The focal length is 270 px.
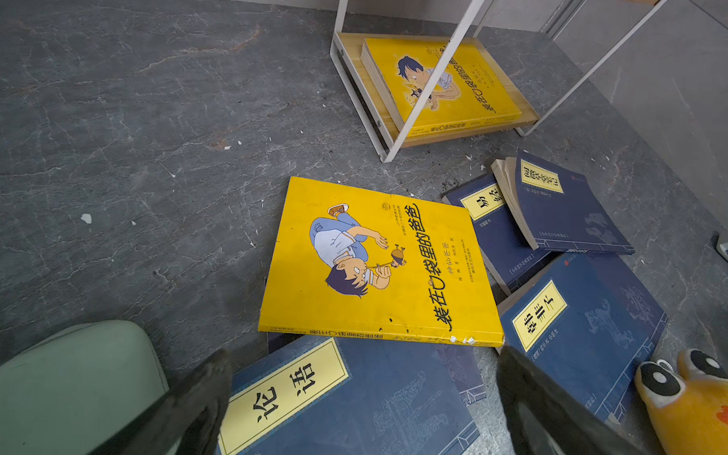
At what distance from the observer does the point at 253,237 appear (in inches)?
10.31

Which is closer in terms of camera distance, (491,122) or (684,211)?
(491,122)

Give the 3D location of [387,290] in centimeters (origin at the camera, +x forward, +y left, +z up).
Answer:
(24.3, -2.1, -5.2)

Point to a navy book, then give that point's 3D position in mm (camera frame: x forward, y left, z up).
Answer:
[346, 401], at (208, 13, -121)

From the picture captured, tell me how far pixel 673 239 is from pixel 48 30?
36.24 inches

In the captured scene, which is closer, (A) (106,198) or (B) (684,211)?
(A) (106,198)

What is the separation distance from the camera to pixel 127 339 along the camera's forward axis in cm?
18.2

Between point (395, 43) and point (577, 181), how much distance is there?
342mm

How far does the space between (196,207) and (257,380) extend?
0.524 feet

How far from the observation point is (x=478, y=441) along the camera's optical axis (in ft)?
0.790

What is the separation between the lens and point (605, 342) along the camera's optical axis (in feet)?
0.978

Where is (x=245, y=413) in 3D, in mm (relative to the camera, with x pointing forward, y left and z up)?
(186, 79, -115)

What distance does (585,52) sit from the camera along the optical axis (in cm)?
68.2

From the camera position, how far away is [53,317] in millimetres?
198

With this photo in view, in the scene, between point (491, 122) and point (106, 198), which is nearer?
point (106, 198)

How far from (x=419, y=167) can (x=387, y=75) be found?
11.6 cm

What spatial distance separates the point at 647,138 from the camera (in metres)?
0.625

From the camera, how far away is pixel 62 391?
15.8 cm

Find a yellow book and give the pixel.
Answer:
(443, 81)
